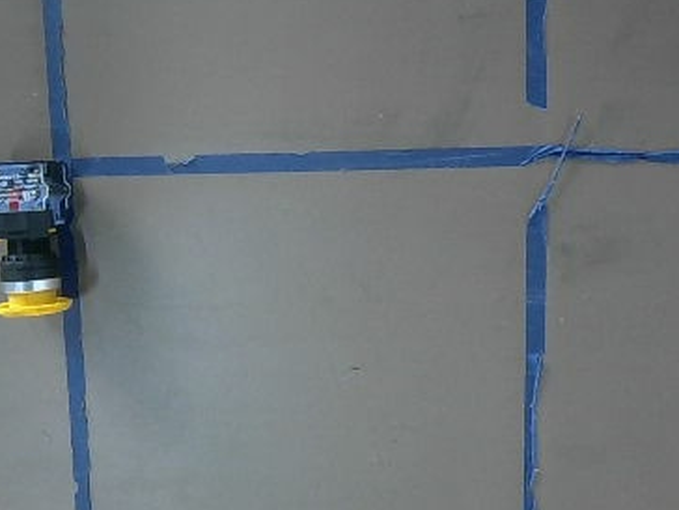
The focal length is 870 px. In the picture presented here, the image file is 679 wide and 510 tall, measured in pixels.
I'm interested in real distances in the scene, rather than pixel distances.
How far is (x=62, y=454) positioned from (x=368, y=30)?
27.9 cm

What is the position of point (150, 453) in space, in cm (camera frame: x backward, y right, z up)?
(-47.0, -10.2, -10.7)

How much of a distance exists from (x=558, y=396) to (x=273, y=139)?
0.196 m

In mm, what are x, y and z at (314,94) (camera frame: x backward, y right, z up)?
(-432, -13, 80)

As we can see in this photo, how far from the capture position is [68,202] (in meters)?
0.447

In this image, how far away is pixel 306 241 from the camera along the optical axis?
44.4 cm

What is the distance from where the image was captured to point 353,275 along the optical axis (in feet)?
1.456

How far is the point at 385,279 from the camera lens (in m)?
0.443

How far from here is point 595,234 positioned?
1.409ft

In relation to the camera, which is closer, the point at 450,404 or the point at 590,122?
the point at 590,122

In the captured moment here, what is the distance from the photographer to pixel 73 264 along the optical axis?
1.501 ft

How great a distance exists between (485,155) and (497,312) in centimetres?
8.0

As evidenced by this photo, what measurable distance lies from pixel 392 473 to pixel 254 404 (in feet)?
0.267

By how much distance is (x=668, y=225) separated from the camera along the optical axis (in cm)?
42.6

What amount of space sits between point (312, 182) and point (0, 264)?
160 millimetres

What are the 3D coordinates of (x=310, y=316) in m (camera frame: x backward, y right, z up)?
(-0.449, -0.015, -0.032)

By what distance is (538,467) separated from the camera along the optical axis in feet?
1.479

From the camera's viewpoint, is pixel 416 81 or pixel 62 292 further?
pixel 62 292

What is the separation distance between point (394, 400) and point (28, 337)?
19.9 cm

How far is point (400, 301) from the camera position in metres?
0.444
